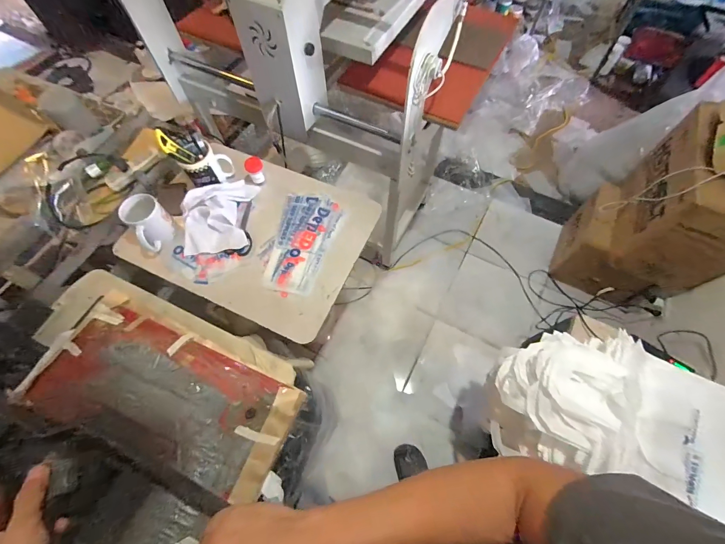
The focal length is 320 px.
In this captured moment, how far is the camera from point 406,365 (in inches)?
55.28

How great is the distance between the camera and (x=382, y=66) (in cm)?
100.0

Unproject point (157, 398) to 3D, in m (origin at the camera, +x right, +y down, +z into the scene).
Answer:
(-0.296, 0.183, 0.468)

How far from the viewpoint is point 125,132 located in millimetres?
951

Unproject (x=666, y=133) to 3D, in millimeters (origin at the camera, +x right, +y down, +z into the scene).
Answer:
(1225, -558, 1311)

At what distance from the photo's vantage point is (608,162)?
1.600m

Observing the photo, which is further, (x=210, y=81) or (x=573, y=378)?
(x=210, y=81)

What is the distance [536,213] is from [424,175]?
788mm

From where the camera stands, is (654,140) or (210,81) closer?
(210,81)

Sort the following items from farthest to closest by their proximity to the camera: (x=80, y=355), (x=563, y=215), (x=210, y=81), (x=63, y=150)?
(x=563, y=215) > (x=210, y=81) > (x=63, y=150) > (x=80, y=355)

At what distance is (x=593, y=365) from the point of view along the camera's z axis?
73.5 centimetres

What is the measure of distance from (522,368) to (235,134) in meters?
1.448

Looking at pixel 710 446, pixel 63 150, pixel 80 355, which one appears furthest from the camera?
pixel 63 150

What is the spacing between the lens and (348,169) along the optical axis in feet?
4.498

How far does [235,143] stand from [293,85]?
76.9cm

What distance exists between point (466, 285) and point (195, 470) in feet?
4.661

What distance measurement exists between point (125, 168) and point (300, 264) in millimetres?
555

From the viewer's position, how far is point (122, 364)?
0.489 m

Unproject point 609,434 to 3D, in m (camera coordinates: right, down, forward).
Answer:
(0.504, 0.332, 0.664)

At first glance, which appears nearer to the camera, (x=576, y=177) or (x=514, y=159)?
(x=576, y=177)

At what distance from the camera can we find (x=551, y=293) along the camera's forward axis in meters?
1.522

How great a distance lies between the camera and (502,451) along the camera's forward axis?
835 millimetres

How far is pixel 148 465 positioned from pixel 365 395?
1.012 m
